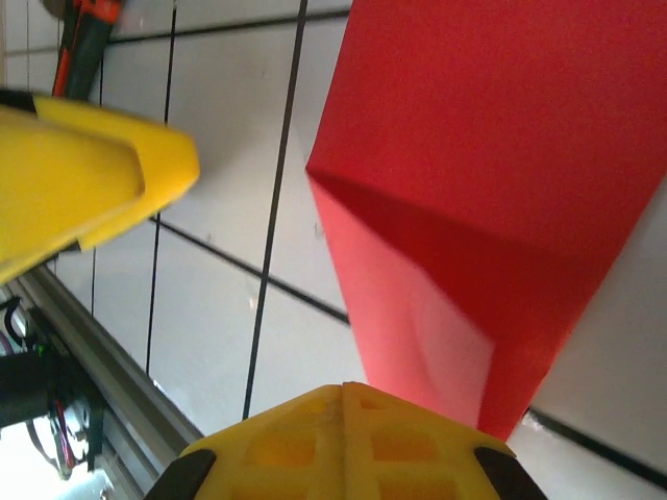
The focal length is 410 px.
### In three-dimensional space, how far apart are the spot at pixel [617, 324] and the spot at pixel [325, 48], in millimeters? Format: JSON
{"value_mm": 121}

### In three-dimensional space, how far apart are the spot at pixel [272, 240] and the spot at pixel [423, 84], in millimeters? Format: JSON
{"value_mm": 84}

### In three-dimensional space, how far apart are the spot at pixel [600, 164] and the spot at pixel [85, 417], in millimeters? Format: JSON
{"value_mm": 378}

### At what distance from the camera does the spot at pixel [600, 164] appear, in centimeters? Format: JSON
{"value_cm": 9}

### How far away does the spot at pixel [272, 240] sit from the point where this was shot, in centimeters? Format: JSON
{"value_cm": 17}

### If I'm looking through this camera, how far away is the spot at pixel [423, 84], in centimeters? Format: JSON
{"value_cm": 12}

